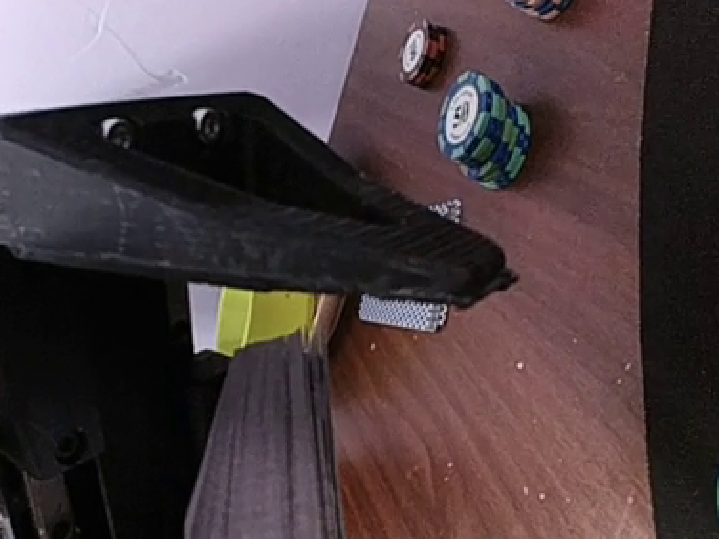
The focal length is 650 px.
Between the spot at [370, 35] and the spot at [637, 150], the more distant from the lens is the spot at [370, 35].
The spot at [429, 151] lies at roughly 35.3cm from the camera.
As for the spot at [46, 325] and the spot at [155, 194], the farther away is the spot at [46, 325].
